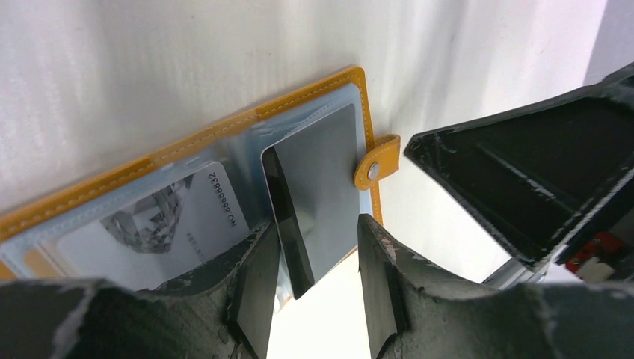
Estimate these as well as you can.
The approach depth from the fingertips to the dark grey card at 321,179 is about 0.6 inches.
